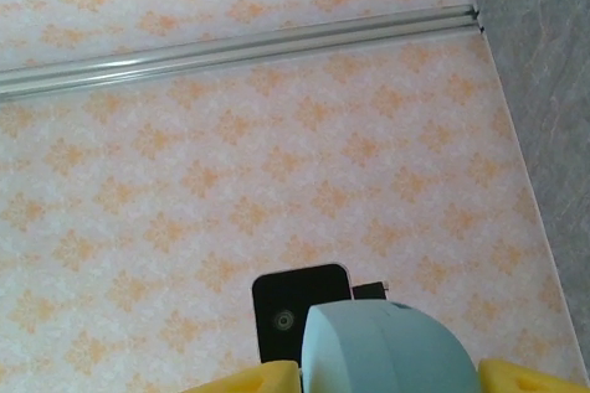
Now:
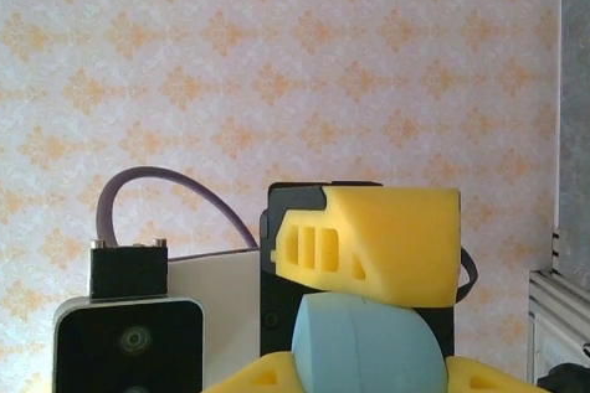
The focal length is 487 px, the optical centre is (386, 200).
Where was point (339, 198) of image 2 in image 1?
moved
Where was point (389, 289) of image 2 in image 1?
moved
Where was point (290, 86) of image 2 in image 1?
hidden
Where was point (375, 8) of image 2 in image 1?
[357, 220]
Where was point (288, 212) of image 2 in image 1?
moved
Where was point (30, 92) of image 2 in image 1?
[33, 363]
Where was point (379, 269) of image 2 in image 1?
moved
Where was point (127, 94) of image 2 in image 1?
[126, 348]
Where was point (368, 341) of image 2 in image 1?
moved
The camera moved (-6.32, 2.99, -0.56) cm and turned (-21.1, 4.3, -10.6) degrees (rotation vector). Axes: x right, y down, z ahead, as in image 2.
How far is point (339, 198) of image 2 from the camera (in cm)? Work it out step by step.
Match in image 1: it moved, so can't triangulate
Depth ≈ 11.4 cm
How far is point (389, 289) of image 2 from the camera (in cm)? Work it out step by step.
Match in image 1: it moved, so can't triangulate
Depth ≈ 9.7 cm
